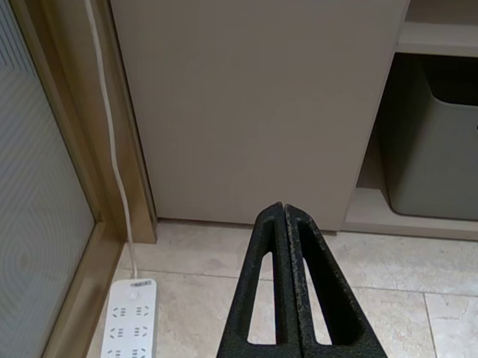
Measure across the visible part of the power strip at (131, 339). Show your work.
Actual size ~ 9.1 cm
Edge pixels: (103, 338), (155, 340)
Apparent size = sqrt((155 - 103)**2 + (340 - 338)**2) = 52 px
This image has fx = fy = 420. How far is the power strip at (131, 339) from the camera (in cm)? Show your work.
Depth = focal length * actual size / apparent size = 420 * 9.1 / 52 = 73.5 cm
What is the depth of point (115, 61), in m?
0.611
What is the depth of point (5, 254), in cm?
52.7
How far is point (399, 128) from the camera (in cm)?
86.6
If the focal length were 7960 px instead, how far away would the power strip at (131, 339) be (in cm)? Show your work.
Depth = focal length * actual size / apparent size = 7960 * 9.1 / 52 = 1393.0 cm
